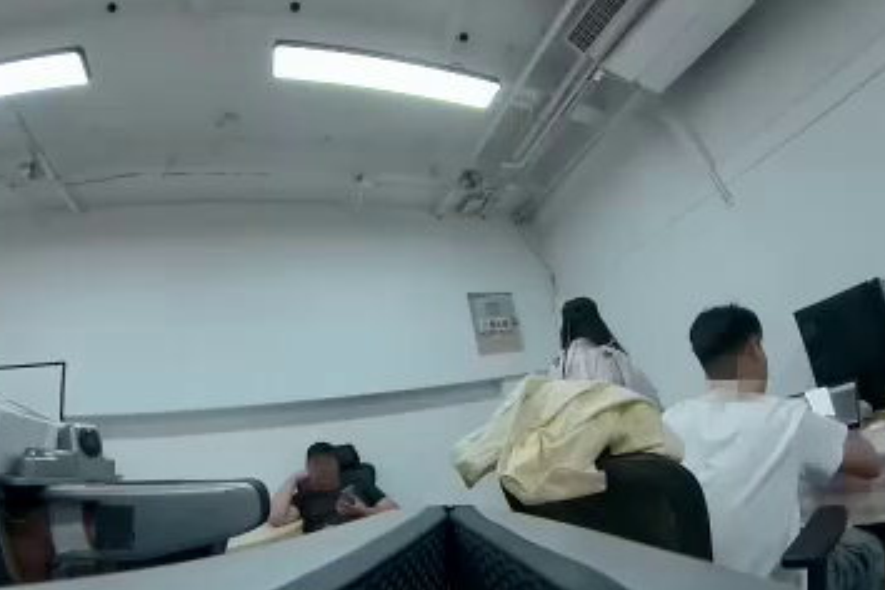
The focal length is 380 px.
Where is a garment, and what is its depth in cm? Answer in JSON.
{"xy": [548, 433], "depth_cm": 57.0}
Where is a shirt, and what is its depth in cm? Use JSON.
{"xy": [748, 446], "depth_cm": 70.9}
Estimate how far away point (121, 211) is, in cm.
239.4
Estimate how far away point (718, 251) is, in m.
2.080
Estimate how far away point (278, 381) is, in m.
2.481
